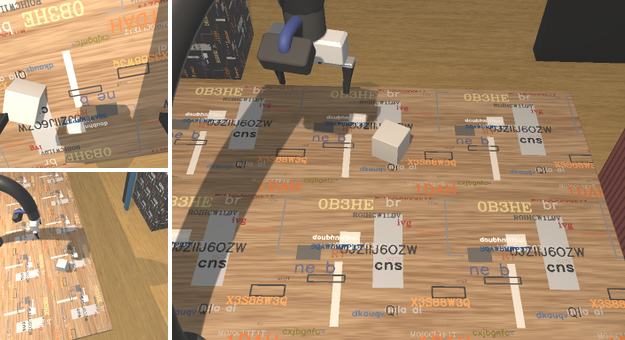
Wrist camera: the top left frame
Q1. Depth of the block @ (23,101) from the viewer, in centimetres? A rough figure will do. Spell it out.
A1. Twenty-seven centimetres

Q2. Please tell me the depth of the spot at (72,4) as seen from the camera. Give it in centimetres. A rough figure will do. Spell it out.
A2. Twenty-seven centimetres

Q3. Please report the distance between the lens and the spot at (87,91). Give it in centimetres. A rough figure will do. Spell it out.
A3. Thirty-two centimetres

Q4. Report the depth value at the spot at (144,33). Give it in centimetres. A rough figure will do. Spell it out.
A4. Twenty-eight centimetres

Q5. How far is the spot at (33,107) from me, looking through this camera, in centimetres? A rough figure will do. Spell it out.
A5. Twenty-eight centimetres

